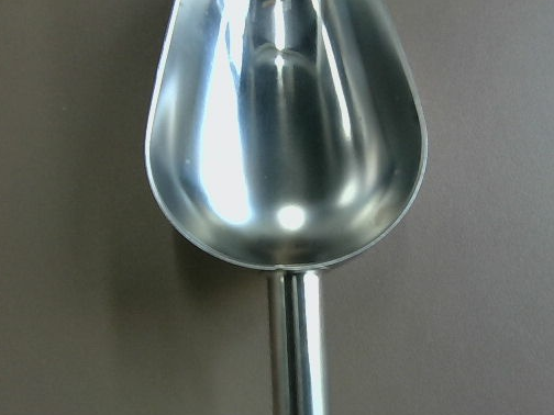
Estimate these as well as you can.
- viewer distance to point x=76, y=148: 220 millimetres
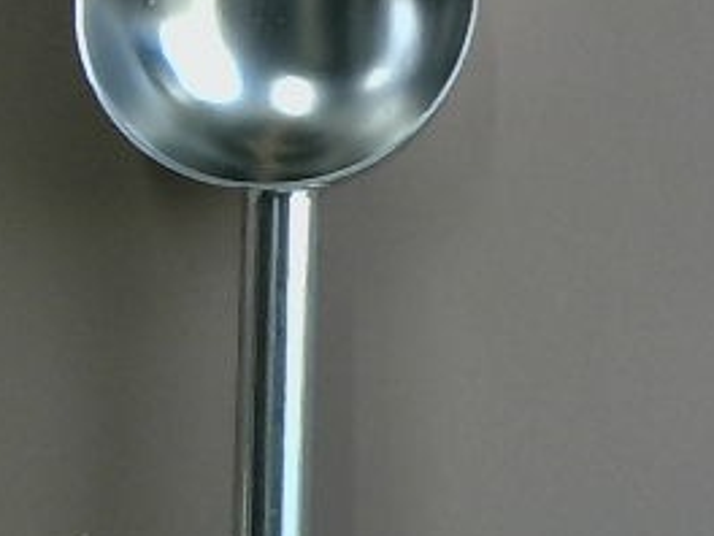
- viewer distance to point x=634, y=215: 331 millimetres
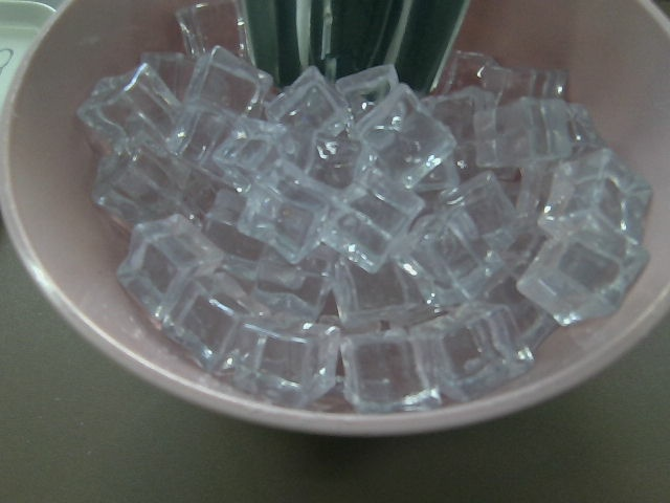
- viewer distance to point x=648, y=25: 156 millimetres
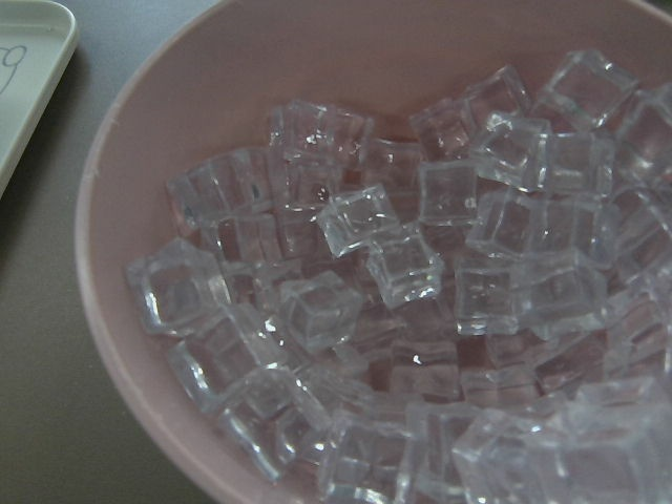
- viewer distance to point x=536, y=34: 198 millimetres
